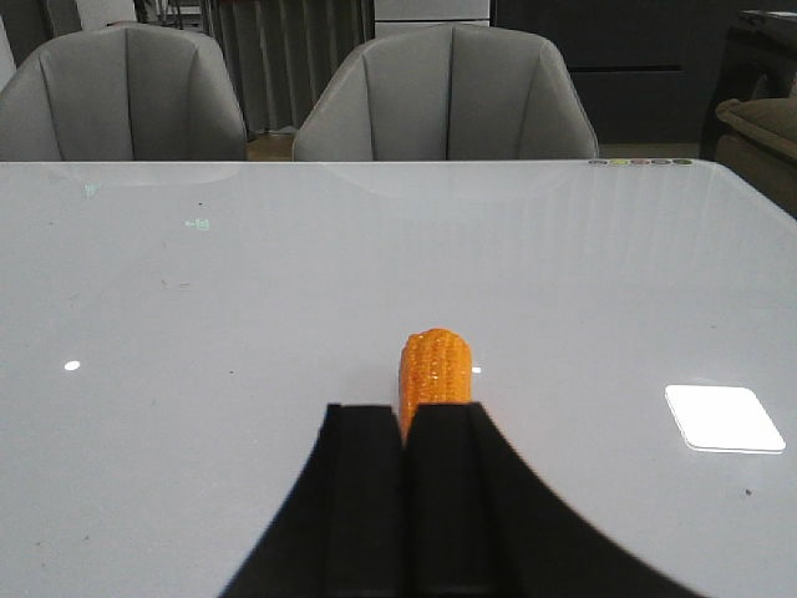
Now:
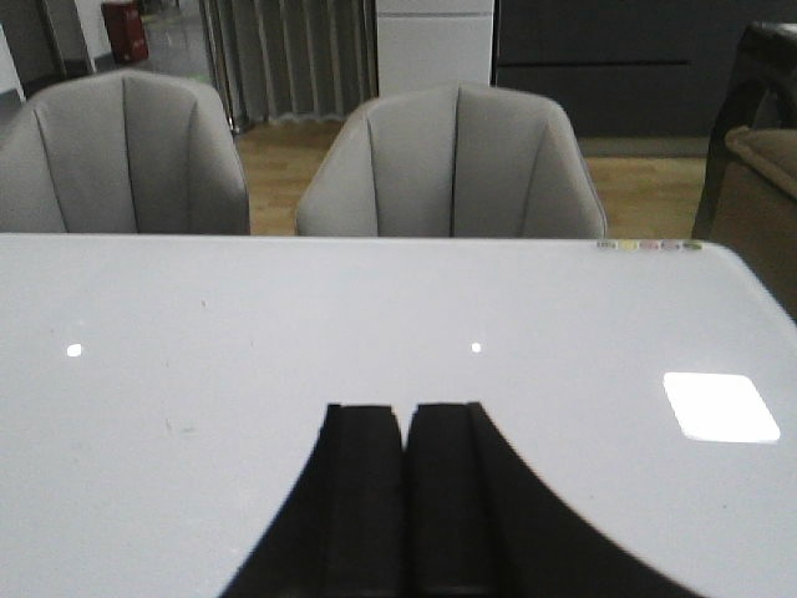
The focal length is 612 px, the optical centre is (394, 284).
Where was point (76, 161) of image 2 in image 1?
[78, 108]
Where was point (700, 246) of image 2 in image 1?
[690, 161]
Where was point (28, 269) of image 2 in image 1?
[26, 181]
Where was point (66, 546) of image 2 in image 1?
[55, 358]
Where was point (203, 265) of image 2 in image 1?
[200, 178]
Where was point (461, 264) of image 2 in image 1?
[455, 176]
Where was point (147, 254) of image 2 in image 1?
[145, 170]
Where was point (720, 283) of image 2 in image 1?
[710, 185]
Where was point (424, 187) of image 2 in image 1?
[419, 124]
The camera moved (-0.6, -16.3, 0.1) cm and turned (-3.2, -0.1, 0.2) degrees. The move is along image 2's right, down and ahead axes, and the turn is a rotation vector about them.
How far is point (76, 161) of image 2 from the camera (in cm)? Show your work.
Match in image 1: (78, 108)
Lens distortion: small
Corrected for the turn = (78, 108) rotated by (3.2, 0.1, -0.2) degrees = (73, 72)
Parallax in y = 72 - 161 = -89 px
Pixels from centre = 72 - 284 = -212 px
Depth = (focal length × move down - pixels from centre × move ahead) / parallax = (612 × (-16.3) - (-212) × 0.1) / (-89) = (-9975.6 - (-21.2)) / (-89) = -9954.4 / (-89) = 111.8 cm
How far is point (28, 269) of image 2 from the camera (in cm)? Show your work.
Match in image 1: (26, 181)
Lens distortion: small
Corrected for the turn = (26, 181) rotated by (3.2, 0.1, -0.2) degrees = (23, 147)
Parallax in y = 147 - 269 = -122 px
Pixels from centre = 147 - 284 = -137 px
Depth = (focal length × move down - pixels from centre × move ahead) / parallax = (612 × (-16.3) - (-137) × 0.1) / (-122) = (-9975.6 - (-13.7)) / (-122) = -9961.9 / (-122) = 81.7 cm
